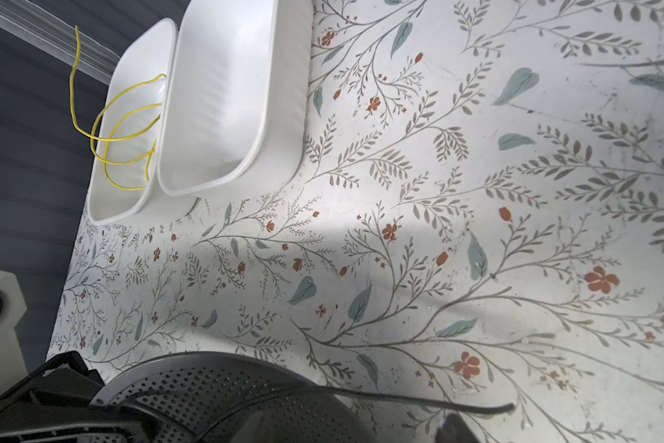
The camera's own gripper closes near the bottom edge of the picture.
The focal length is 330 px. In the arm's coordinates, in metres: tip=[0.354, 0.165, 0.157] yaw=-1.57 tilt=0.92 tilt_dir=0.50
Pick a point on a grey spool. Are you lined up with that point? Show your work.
Grey spool: pixel (166, 380)
Where the gripper would land if lowered straight down: (472, 387)
Gap right in the picture ≈ -0.133 m
Gap up in the picture ≈ 0.007 m
Picture right, in the arm's axes = (cos(yaw), sin(yaw)) = (cos(-1.57), sin(-1.57)) = (0.001, -1.000)
Picture up, in the arm's axes = (-sin(yaw), cos(yaw)) = (1.000, 0.001)
Move = gap right · picture right + gap up · picture up = -0.133 · (0.001, -1.000) + 0.007 · (1.000, 0.001) = (0.007, 0.133) m
Goal = tip + move = (0.354, 0.165) + (0.007, 0.133) = (0.361, 0.298) m
Distance to move = √(0.007² + 0.133²) = 0.133 m
Lined up (within 0.02 m)? 0.133 ≥ 0.02, so no
